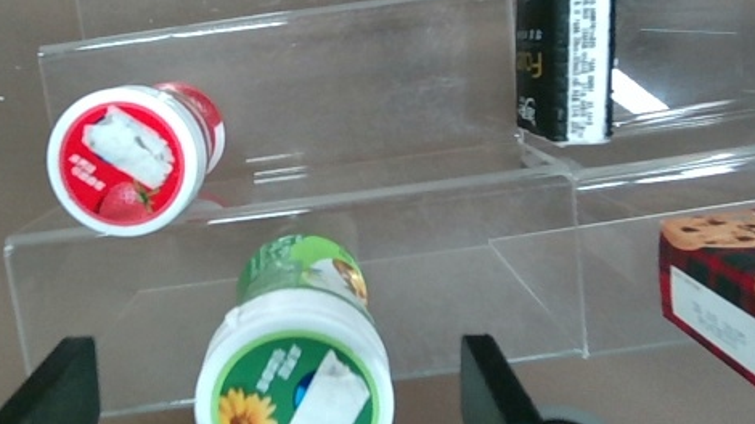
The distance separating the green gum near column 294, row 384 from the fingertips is 0.019m.
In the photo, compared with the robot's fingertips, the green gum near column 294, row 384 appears lower.
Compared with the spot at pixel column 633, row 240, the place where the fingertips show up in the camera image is lower.
